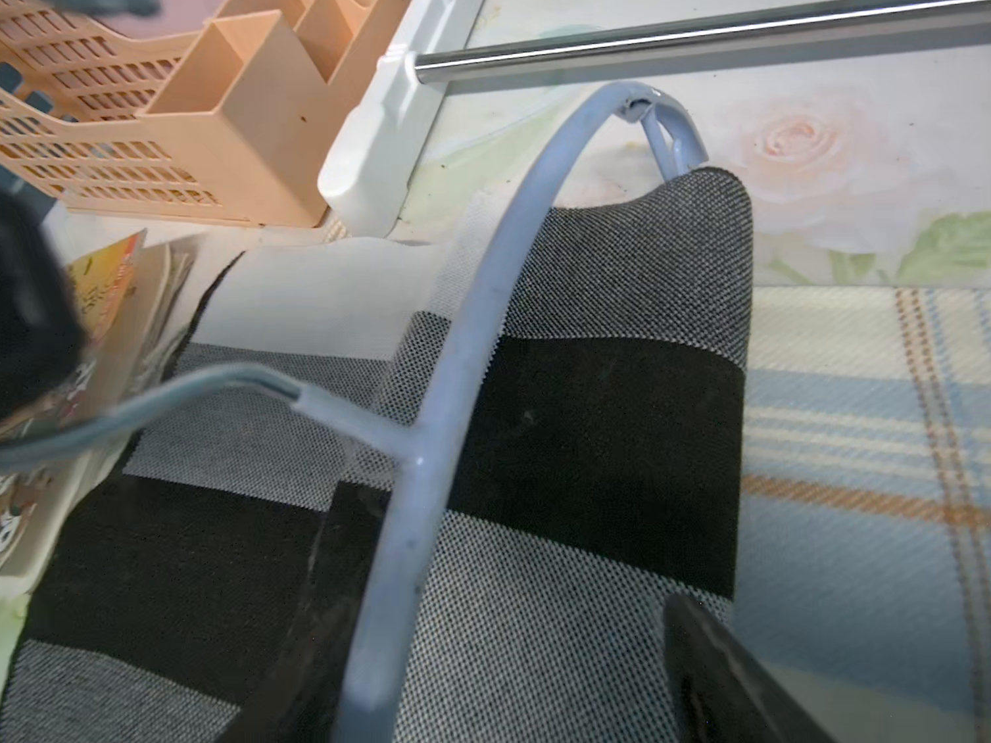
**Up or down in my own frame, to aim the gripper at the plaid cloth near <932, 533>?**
Down

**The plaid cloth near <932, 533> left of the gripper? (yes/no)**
No

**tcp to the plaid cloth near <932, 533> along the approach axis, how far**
51 mm

